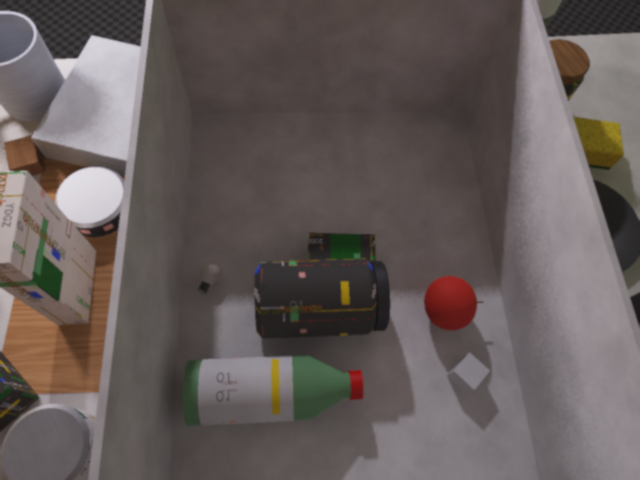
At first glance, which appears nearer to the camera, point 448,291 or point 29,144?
point 448,291

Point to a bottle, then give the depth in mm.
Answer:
[263,389], 510 mm

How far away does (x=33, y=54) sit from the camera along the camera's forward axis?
0.636 metres

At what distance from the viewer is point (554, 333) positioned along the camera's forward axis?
0.511 metres

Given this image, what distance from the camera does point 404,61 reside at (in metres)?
0.654

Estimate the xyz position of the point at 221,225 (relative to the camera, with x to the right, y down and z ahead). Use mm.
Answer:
(-125, -18, 655)

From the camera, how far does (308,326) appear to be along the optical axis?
542 mm

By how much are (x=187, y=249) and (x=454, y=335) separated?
1.111 ft

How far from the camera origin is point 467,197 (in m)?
0.690

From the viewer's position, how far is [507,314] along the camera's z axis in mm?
618

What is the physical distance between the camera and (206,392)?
50.7 centimetres

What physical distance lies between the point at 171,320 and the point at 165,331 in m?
0.030

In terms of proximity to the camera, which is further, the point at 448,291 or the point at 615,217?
the point at 615,217

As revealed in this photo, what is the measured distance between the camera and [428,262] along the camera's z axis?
2.126ft

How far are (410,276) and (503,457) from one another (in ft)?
0.732

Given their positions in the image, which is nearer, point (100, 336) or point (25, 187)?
point (25, 187)

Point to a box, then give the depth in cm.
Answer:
(43,252), 49.2 cm

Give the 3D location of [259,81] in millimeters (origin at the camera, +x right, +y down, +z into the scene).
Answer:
(-79, -206, 673)

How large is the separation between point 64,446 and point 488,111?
592mm
